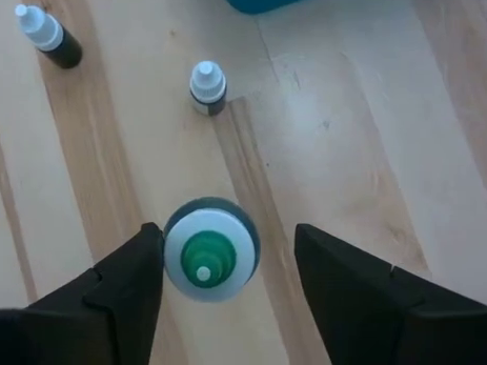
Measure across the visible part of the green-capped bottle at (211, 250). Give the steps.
Physical size ≈ 3.1 cm
Edges: (211, 197), (211, 301)
Size in the image = 301 − 197 = 104 px
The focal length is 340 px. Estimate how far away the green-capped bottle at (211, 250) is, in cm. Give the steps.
Depth = focal length × physical size / size in the image = 340 × 3.1 / 104 = 10.1 cm
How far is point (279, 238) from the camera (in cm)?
19.4
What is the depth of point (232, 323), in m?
0.19
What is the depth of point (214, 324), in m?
0.19
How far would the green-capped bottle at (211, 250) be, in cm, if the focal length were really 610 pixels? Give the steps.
Depth = focal length × physical size / size in the image = 610 × 3.1 / 104 = 18.2 cm
